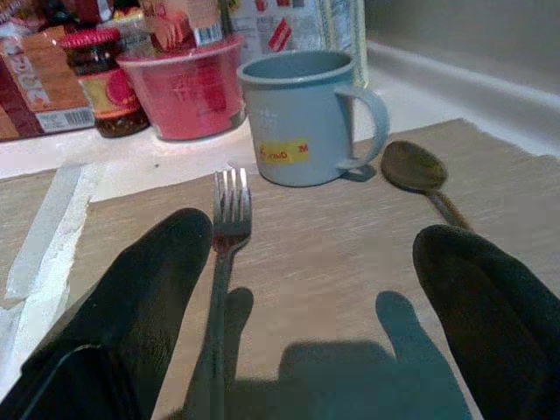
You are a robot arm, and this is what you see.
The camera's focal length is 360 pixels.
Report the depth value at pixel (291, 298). 173mm
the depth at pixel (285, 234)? 215mm
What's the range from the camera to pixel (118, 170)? 328mm
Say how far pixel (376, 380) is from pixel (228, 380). 58mm
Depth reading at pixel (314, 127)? 230mm
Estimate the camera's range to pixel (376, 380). 136mm
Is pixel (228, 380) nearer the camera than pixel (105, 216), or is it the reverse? pixel (228, 380)
